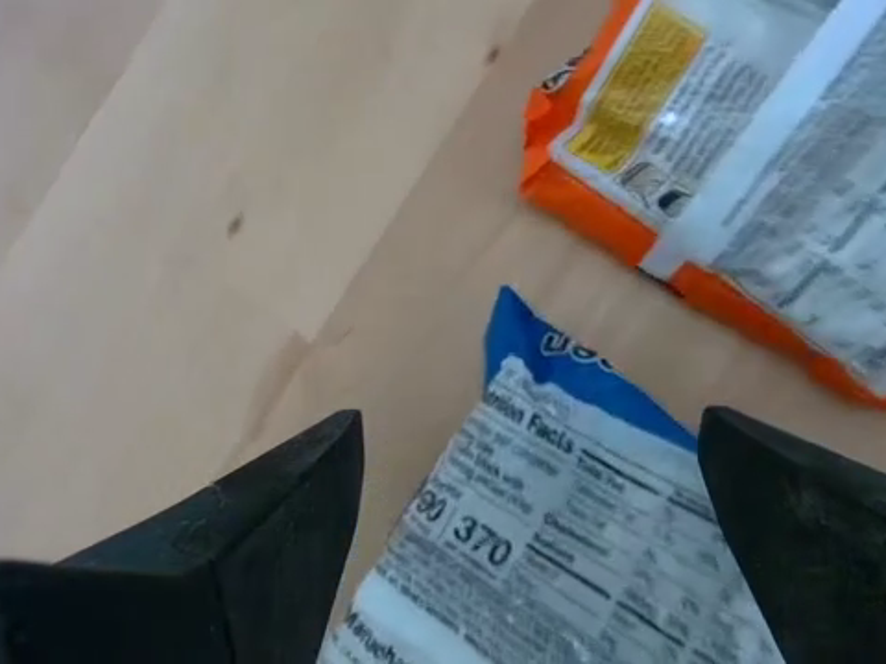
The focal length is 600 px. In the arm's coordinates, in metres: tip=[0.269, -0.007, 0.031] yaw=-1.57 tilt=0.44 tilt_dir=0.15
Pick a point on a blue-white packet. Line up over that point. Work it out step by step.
Blue-white packet: pixel (556, 563)
Going straight down, the gripper lands at: (535, 437)
Error right in the image ≈ 0.004 m
Error up in the image ≈ -0.023 m
Image right, in the arm's axes = (cos(yaw), sin(yaw)) = (cos(-1.57), sin(-1.57)) = (0.001, -1.000)
Image up, in the arm's axes = (-sin(yaw), cos(yaw)) = (1.000, 0.001)
Move = error right × image right + error up × image up = 0.004 × (0.001, -1.000) + (-0.023) × (1.000, 0.001) = (-0.023, -0.004) m
New position = tip + move = (0.269, -0.007) + (-0.023, -0.004) = (0.246, -0.011) m
Length of the move = √((-0.023)² + (-0.004)²) = 0.023 m
Lined up before the move (within 0.02 m)? 0.023 ≥ 0.02, so no
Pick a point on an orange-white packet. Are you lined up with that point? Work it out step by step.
Orange-white packet: pixel (798, 148)
Going straight down, the gripper lands at: (535, 437)
Error right in the image ≈ 0.054 m
Error up in the image ≈ 0.058 m
Image right, in the arm's axes = (cos(yaw), sin(yaw)) = (cos(-1.57), sin(-1.57)) = (0.001, -1.000)
Image up, in the arm's axes = (-sin(yaw), cos(yaw)) = (1.000, 0.001)
Move = error right × image right + error up × image up = 0.054 × (0.001, -1.000) + 0.058 × (1.000, 0.001) = (0.058, -0.054) m
New position = tip + move = (0.269, -0.007) + (0.058, -0.054) = (0.327, -0.061) m
Length of the move = √(0.058² + (-0.054)²) = 0.079 m
Lined up (within 0.02 m)? 0.079 ≥ 0.02, so no
